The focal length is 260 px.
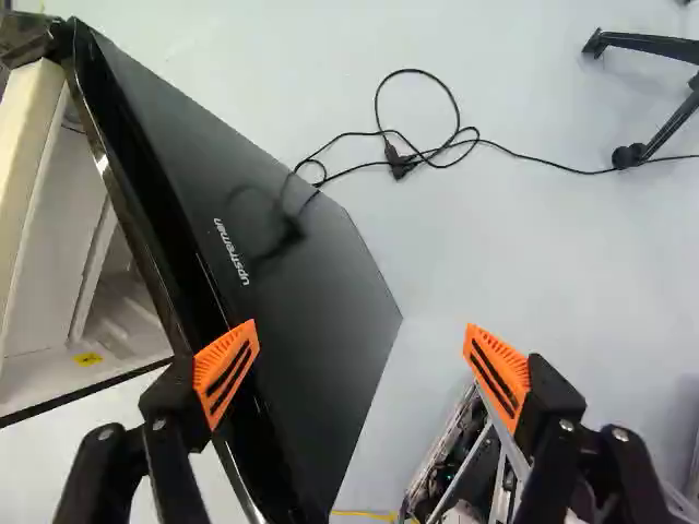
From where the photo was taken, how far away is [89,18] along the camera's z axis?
130.1cm

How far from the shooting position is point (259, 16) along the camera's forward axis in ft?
3.470

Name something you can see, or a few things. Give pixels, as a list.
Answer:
- power cable [447,144]

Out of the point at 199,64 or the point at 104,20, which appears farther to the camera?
the point at 104,20

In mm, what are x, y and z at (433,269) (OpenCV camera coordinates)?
(257, -10, 921)

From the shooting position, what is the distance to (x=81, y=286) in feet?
1.316

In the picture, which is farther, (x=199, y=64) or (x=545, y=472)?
(x=199, y=64)

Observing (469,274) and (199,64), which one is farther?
(199,64)

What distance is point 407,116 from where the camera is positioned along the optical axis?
0.931 meters

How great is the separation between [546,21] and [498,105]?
30.9 cm

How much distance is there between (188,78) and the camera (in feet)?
3.758

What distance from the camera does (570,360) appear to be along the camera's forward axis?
2.747ft

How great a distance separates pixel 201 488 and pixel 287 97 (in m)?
1.732

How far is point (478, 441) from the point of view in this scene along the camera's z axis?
59.5cm

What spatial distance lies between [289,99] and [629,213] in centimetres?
124.9

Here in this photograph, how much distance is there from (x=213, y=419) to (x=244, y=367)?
3.7cm

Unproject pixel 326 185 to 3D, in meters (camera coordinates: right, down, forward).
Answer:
(-0.131, -0.335, 1.006)

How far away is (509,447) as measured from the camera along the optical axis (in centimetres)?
48.1
